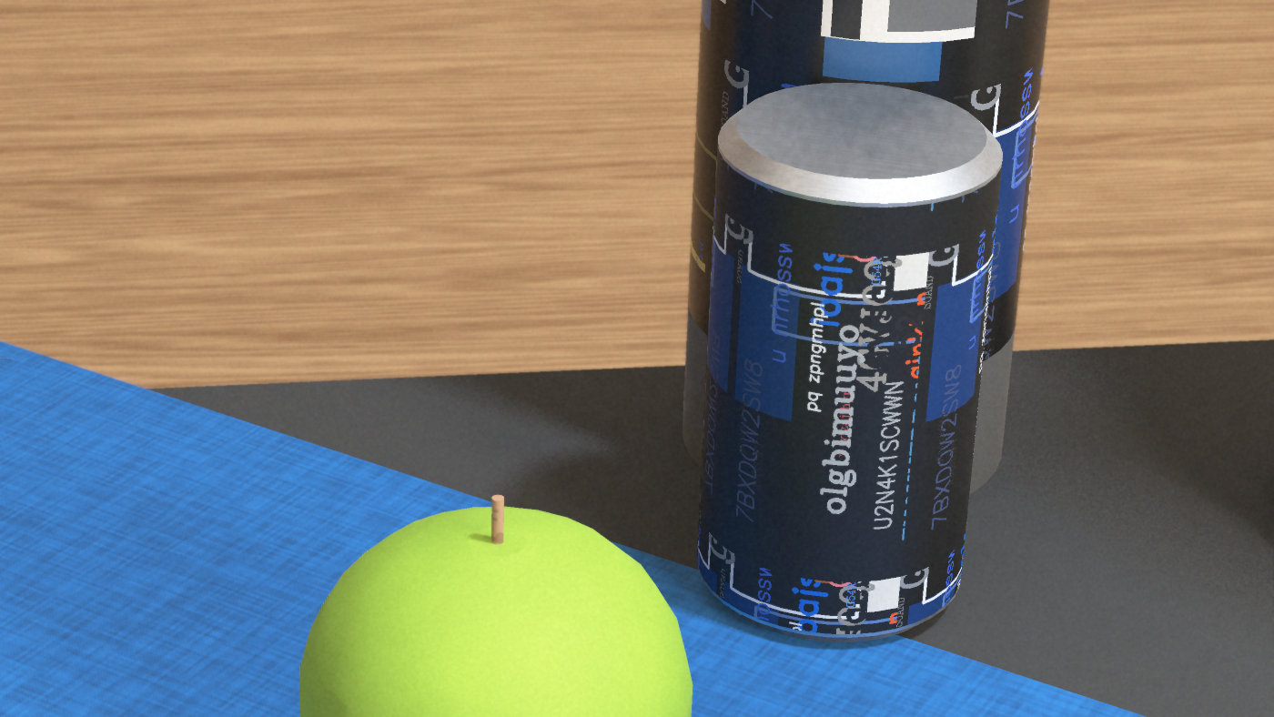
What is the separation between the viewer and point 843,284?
63.3 cm

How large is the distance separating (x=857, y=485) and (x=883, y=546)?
1.9 cm

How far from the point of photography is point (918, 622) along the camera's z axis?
0.681 meters

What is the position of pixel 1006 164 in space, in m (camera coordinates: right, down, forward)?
(0.093, -0.049, 0.707)

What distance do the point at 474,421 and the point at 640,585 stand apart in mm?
207

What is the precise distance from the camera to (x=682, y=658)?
0.579 m

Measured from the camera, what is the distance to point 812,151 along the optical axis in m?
0.638

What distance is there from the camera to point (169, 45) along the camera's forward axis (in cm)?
306.4

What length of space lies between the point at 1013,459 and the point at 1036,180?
6.801 feet

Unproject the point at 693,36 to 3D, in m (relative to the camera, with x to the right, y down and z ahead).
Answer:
(0.063, -0.359, 3.139)

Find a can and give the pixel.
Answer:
[844, 357]

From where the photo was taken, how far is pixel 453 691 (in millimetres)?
548

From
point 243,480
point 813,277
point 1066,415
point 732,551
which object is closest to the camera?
point 813,277

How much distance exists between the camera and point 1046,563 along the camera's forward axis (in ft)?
2.361

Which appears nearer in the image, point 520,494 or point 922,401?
point 922,401

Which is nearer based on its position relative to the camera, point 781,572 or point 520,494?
point 781,572

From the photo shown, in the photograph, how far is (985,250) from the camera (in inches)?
25.49

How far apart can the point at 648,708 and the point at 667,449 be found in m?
0.209
